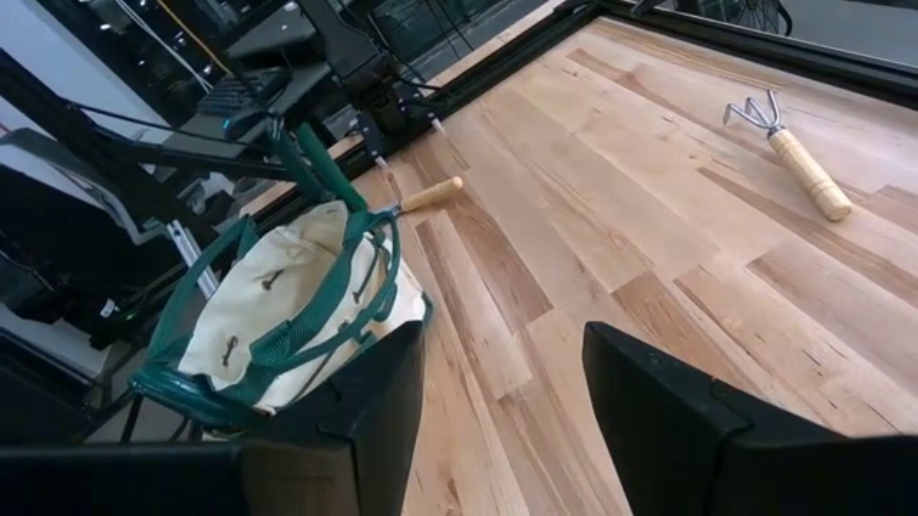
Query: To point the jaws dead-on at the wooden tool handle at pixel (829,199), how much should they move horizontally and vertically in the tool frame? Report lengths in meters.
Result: 0.249 metres to the right and 0.021 metres down.
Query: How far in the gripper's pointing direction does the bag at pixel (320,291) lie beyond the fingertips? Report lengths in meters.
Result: 0.197 metres.
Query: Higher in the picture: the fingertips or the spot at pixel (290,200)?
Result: The spot at pixel (290,200).
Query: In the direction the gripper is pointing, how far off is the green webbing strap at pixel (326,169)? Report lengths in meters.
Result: 0.263 metres.
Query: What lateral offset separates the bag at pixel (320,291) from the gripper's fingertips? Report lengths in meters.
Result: 0.114 metres to the left.
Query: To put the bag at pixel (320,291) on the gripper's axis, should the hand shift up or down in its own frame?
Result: Down.
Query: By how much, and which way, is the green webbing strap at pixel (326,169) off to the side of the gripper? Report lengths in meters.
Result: 0.121 metres to the left.
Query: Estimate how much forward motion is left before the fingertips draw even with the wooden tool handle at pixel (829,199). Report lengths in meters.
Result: 0.228 metres.
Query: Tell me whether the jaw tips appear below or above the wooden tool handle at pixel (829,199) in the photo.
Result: Below.
